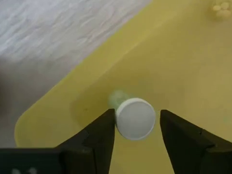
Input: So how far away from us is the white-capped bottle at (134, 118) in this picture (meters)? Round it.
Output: 0.10
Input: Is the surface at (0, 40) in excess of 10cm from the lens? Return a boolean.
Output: True
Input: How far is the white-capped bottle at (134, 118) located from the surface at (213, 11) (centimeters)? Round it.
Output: 13
